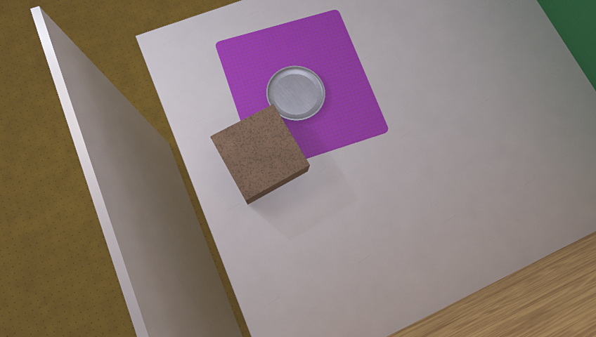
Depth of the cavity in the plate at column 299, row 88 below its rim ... 1.0 cm
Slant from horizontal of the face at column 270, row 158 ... 0 degrees
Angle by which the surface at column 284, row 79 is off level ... 2 degrees
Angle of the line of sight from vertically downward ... 14 degrees
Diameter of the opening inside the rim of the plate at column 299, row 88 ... 15.8 cm
